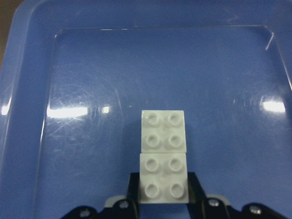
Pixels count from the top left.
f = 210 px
Operator: what length is the bar at (163, 153)
Answer in m. Just the number.
Robot: 0.062
Operator: Does the bar at (163, 153) measure less than 0.02 meters from side to side?
Robot: Nope.
